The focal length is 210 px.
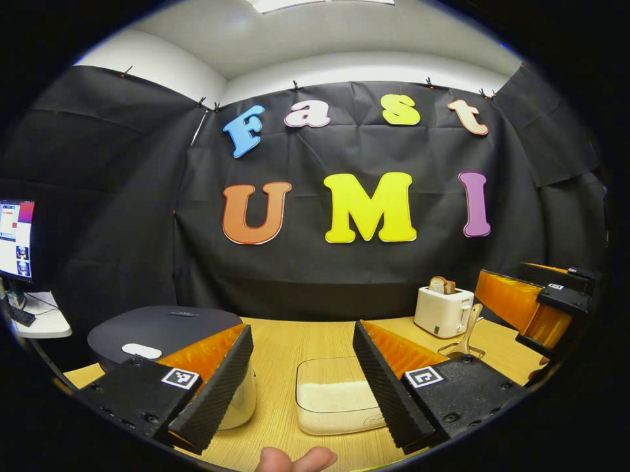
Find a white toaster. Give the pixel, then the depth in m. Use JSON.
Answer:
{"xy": [443, 311], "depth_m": 0.468}

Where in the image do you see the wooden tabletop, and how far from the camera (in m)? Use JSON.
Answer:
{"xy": [289, 341], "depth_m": 0.562}

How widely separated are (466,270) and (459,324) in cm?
31.1

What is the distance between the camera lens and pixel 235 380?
0.08 metres

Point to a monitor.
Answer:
(11, 239)

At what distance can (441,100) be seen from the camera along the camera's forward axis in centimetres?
66.7

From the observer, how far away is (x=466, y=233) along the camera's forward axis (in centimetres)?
64.2

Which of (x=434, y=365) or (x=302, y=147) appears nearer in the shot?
(x=434, y=365)

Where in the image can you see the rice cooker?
(164,327)

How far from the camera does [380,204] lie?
72.3 cm

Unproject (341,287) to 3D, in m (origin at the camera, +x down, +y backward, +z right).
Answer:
(0.213, -0.733, 0.098)

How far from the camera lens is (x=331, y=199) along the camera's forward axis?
766 millimetres

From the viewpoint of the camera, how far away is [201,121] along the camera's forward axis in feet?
3.21

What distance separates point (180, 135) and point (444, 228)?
138.3cm

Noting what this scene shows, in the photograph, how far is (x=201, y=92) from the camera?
1157 millimetres

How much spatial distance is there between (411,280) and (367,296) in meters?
0.18

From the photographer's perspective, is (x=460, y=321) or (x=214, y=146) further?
(x=214, y=146)

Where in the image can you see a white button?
(142, 351)

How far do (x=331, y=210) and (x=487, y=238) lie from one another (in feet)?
2.15

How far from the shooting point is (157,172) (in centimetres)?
76.5

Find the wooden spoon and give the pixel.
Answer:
(469,320)

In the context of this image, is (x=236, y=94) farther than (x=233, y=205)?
Yes

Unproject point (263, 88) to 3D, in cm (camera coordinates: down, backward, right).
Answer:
(-126.9, -115.7, -37.3)
